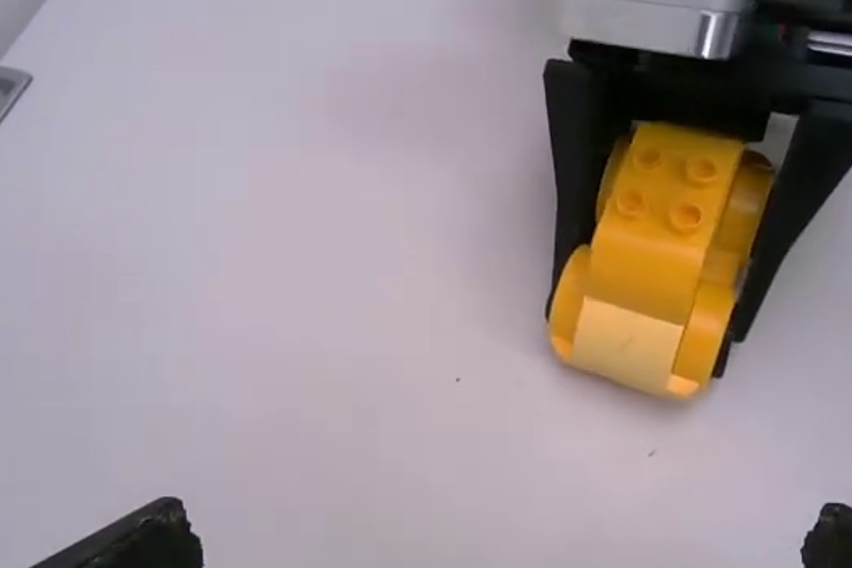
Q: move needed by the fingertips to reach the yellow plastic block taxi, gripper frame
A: right: 45 mm, up: 7 mm, forward: 104 mm
